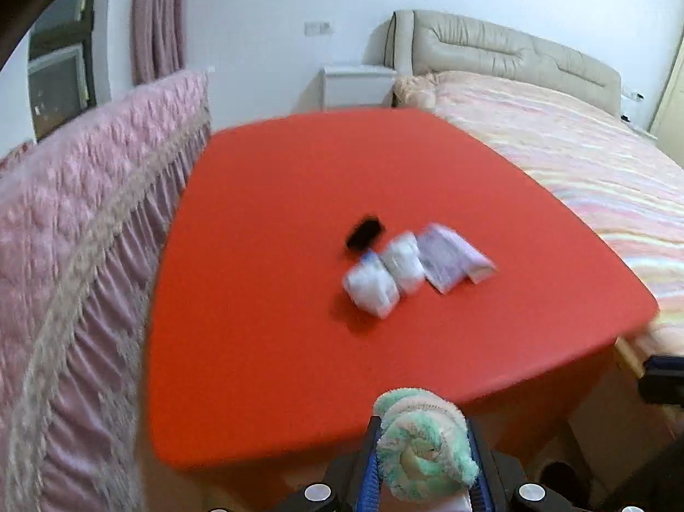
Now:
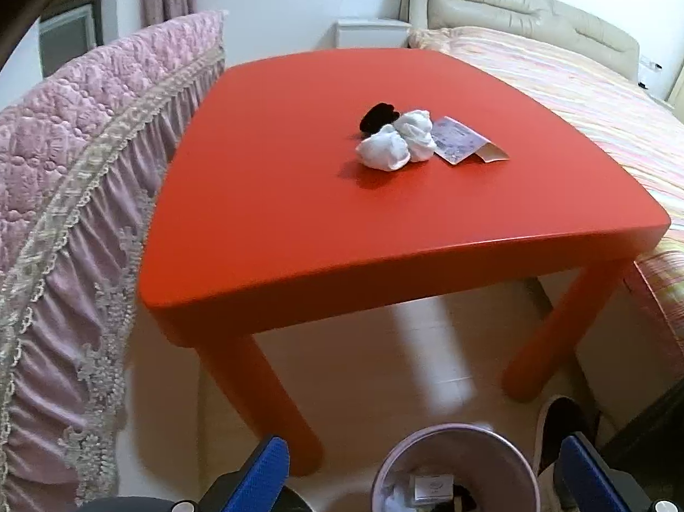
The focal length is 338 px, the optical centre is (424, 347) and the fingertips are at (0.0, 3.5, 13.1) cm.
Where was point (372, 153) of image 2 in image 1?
[361, 295]
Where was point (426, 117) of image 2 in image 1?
[413, 244]
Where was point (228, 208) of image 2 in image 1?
[224, 352]
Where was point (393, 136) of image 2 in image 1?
[380, 274]
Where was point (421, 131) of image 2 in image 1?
[408, 265]
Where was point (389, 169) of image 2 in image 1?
[379, 314]
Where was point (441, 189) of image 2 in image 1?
[432, 329]
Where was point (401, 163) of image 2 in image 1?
[390, 305]
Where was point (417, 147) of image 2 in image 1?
[405, 282]
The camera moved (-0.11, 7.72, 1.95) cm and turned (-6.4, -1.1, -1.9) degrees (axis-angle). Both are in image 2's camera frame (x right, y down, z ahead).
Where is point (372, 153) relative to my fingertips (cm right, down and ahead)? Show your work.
Same point in image 1: (361, 295)
Lens distortion: too large to triangulate
Estimated depth ~ 21.6 cm
Right of the camera ~ -3.8 cm
Down from the camera ~ -14.2 cm
Offset = (right, down, depth) - fingertips = (-3.8, -14.2, 21.6) - (0.0, 3.5, 13.1) = (-3.8, -17.7, 8.5) cm
Between the fingers? no
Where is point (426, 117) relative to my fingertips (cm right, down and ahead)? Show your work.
Same point in image 1: (413, 244)
Lens distortion: too large to triangulate
Estimated depth ~ 22.7 cm
Right of the camera ~ 0.2 cm
Down from the camera ~ -18.6 cm
Offset = (right, down, depth) - fingertips = (0.2, -18.6, 22.7) - (0.0, 3.5, 13.1) = (0.2, -22.1, 9.6) cm
Between the fingers? no
